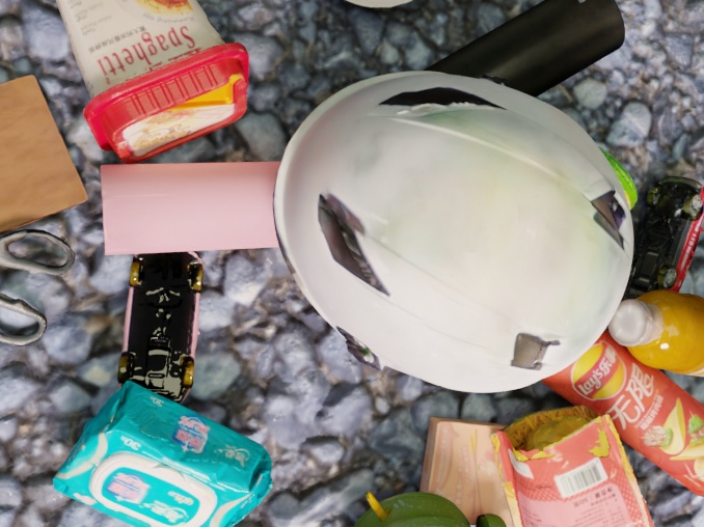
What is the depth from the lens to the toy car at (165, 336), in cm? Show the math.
Opposite edges: (184, 251), (168, 398)
Actual span parallel to the image plane ≈ 11.0 cm
Span in the image = √((184 − 168)² + (398 − 251)²) = 148 px
Focal length ≈ 950 px
Depth = focal length × actual span ÷ span in the image = 950 × 11.0 ÷ 148 = 70.6 cm
